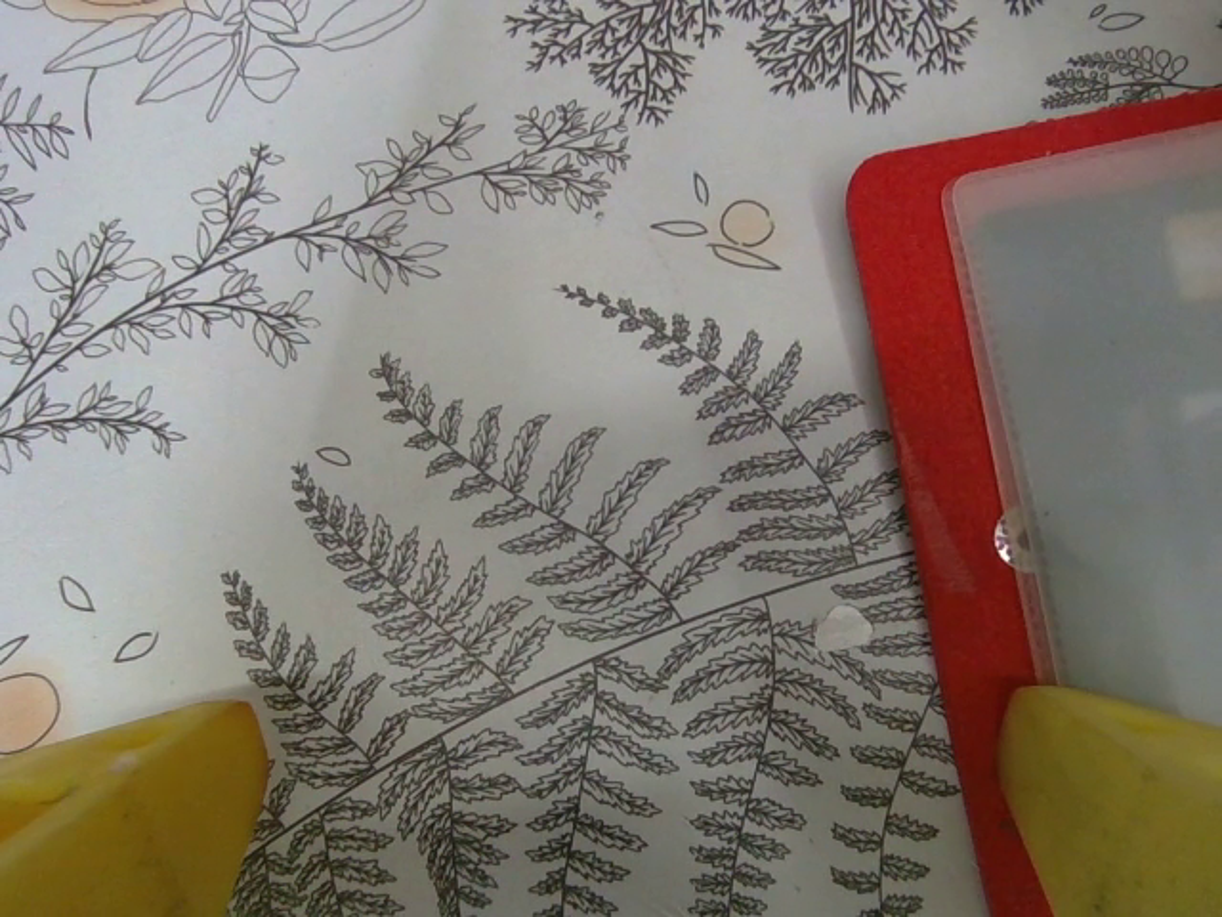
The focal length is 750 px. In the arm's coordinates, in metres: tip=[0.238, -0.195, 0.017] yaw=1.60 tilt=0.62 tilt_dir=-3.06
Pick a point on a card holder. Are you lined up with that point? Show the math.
Card holder: pixel (907, 383)
Spot straight below the gripper: (633, 724)
Offset right in the picture ≈ 0.037 m
Offset up in the picture ≈ 0.044 m
Picture right, in the arm's axes = (cos(yaw), sin(yaw)) = (cos(1.60), sin(1.60)) = (-0.029, 1.000)
Picture up, in the arm's axes = (-sin(yaw), cos(yaw)) = (-1.000, -0.029)
Move = offset right * picture right + offset up * picture up = 0.037 * (-0.029, 1.000) + 0.044 * (-1.000, -0.029) = (-0.045, 0.036) m
Goal = tip + move = (0.238, -0.195) + (-0.045, 0.036) = (0.193, -0.159) m
Distance to move = sqrt((-0.045)^2 + 0.036^2) = 0.058 m
Lined up (within 0.02 m)? 0.058 >= 0.02, so no
